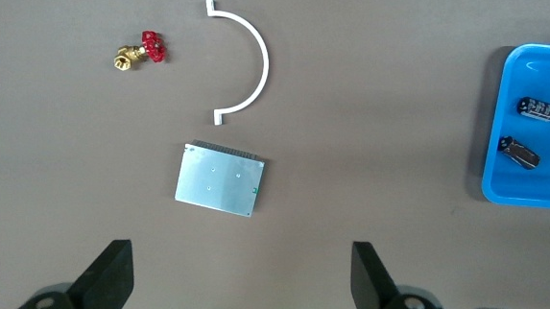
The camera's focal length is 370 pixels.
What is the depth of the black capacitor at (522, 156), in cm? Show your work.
Real span ≈ 7.0 cm
Endpoints: (499, 140), (536, 165)
Apparent span = √((536 − 499)² + (165 − 140)²) = 45 px
Depth = focal length × real span / apparent span = 370 × 7.0 / 45 = 57.6 cm
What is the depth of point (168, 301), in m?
0.69
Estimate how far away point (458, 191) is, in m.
0.64
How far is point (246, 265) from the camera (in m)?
0.67
